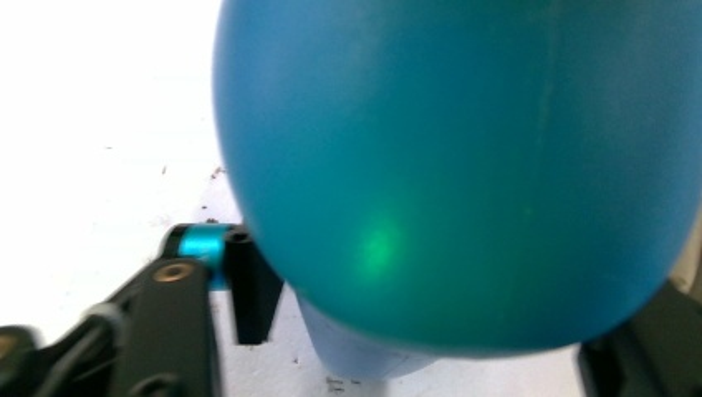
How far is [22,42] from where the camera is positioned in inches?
9.80

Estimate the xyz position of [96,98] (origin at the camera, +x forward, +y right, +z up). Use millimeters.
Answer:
(231, -165, 65)

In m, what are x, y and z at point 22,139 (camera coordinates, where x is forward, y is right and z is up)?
(0.214, -0.197, 0.035)

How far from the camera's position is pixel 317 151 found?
0.056 m

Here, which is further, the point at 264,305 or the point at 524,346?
the point at 264,305

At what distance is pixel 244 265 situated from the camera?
9.3cm

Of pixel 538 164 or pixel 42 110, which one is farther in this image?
pixel 42 110

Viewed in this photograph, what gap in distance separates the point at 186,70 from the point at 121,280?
145 millimetres

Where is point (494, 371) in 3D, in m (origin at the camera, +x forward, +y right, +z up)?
(0.170, 0.068, -0.082)

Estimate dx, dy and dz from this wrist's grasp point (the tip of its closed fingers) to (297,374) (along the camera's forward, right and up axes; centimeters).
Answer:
(5.1, -3.4, -7.4)

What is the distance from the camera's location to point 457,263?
54 millimetres

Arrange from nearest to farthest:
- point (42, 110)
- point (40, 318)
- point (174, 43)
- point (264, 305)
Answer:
point (264, 305)
point (40, 318)
point (42, 110)
point (174, 43)

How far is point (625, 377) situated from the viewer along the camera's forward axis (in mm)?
58

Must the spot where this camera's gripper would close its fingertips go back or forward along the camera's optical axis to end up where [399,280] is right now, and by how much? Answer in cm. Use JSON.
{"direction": "back", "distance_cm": 5.7}

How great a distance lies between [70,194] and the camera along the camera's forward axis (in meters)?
0.200

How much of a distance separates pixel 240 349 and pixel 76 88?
203 mm

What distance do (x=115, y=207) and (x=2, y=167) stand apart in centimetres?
7.4

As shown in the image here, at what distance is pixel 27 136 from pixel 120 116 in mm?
53

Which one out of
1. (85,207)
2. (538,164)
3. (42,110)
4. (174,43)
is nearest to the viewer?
(538,164)

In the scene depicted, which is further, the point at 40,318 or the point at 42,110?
the point at 42,110

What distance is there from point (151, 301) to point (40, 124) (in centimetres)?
22.5

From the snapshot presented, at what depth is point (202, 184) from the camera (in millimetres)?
206

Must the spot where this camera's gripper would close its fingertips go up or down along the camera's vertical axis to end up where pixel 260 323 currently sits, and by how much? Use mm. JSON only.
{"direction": "down", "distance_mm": 27}

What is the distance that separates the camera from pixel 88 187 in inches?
7.94

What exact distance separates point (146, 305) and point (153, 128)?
0.616 ft

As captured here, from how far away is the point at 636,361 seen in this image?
5.8 centimetres

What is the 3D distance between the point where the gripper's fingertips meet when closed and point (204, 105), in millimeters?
172
